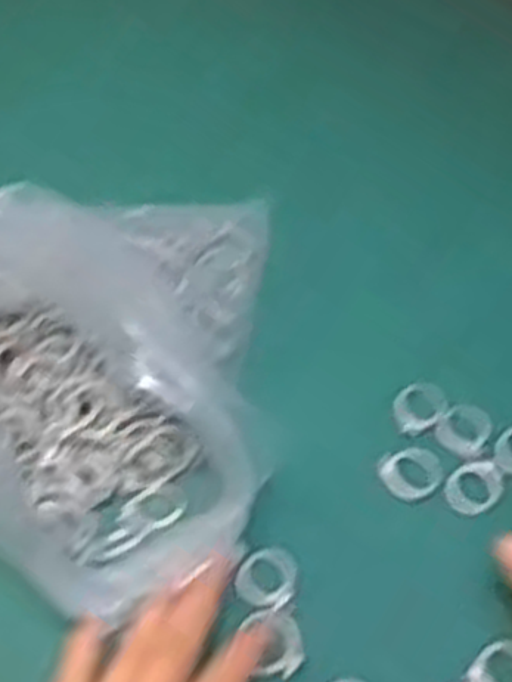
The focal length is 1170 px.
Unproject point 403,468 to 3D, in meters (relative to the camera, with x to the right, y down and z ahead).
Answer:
(0.064, 0.054, 0.514)

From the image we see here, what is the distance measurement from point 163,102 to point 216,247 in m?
0.12

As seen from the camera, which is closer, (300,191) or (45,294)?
(45,294)

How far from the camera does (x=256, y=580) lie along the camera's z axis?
0.49 meters

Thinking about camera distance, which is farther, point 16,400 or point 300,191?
point 300,191

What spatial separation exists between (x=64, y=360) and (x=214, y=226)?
0.11 meters

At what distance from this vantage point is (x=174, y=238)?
0.57m

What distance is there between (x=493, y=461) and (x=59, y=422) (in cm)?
18.7

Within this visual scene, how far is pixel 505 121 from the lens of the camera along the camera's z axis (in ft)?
2.11

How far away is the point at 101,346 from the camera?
0.52m

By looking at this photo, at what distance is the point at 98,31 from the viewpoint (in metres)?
0.68

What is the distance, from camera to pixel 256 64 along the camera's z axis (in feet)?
2.17

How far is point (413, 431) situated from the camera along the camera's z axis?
0.53 metres

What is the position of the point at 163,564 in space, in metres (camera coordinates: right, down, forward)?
(-0.036, 0.086, 0.479)

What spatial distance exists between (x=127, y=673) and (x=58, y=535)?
0.07 metres

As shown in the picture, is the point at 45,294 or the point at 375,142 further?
the point at 375,142

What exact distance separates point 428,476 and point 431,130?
216mm

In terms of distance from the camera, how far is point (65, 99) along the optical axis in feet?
2.15

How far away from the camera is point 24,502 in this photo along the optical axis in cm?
48.5

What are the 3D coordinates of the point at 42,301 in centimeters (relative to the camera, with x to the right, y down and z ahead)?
(-9.3, -1.8, 52.1)

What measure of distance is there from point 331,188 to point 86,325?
6.84 inches
